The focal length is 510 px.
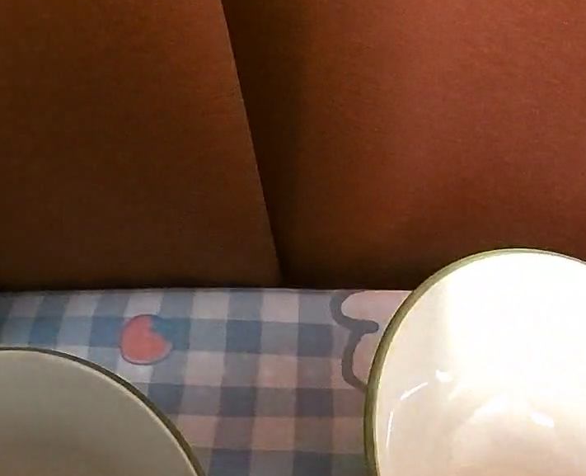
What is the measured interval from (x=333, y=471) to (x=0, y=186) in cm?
15.4

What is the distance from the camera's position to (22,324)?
20.3 centimetres

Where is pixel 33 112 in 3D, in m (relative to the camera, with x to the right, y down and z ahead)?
(-0.073, -0.041, 0.134)

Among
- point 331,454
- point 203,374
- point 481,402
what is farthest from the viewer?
point 203,374

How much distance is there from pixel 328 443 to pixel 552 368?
3.33 inches

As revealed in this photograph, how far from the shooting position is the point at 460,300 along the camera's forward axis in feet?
0.461

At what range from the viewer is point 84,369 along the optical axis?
11.2cm

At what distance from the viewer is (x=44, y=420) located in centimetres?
11.6

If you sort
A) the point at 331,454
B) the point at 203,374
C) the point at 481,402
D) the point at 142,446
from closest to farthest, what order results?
the point at 142,446 < the point at 481,402 < the point at 331,454 < the point at 203,374

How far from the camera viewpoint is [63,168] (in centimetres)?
15.5

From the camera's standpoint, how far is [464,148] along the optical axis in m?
0.172

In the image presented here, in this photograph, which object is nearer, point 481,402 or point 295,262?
point 481,402

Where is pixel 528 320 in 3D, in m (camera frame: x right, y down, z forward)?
(0.075, 0.021, 0.147)

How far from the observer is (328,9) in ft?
0.439

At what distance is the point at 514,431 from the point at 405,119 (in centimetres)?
10.6

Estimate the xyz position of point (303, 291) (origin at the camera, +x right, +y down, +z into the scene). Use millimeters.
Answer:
(5, 23, 218)

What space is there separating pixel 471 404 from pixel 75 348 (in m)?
0.157

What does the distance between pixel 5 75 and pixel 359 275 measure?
6.43 inches

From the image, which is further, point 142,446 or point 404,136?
point 404,136

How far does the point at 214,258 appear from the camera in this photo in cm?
20.8

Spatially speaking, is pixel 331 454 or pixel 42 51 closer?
pixel 42 51

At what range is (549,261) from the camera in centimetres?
14.7

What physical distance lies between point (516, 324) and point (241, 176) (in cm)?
10.2
